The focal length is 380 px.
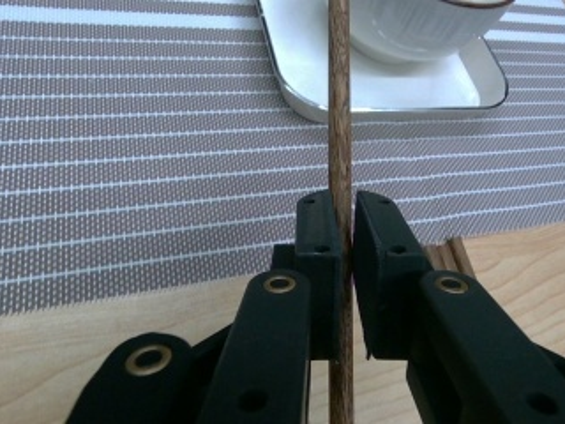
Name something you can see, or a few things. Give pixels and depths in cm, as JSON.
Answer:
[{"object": "single chopstick", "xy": [339, 106], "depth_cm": 10.3}, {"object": "ribbed bowl", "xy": [426, 22], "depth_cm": 18.2}, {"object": "striped placemat", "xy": [110, 151], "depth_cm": 18.1}, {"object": "white plate", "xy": [426, 87], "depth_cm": 23.7}]

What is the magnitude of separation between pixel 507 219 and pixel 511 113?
0.09m

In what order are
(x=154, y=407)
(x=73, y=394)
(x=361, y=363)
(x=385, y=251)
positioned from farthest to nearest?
(x=361, y=363) → (x=73, y=394) → (x=385, y=251) → (x=154, y=407)

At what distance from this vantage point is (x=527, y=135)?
0.791ft

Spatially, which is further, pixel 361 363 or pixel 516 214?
pixel 516 214

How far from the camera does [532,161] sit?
23.2 centimetres

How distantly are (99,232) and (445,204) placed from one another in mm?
170

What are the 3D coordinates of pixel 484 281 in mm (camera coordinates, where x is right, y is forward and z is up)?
(103, 187, -35)

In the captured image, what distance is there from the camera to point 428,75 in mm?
243

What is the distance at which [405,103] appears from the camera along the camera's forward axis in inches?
8.96

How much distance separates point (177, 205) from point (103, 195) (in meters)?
0.03

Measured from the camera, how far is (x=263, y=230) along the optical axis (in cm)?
17.7

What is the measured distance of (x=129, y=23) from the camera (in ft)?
0.71

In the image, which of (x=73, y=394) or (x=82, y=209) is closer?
(x=73, y=394)

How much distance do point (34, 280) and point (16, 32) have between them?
0.13 metres

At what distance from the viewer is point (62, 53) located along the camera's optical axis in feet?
0.66

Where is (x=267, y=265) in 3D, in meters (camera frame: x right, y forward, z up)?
(-0.006, 0.170, -0.024)

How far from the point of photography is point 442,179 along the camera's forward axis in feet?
0.69
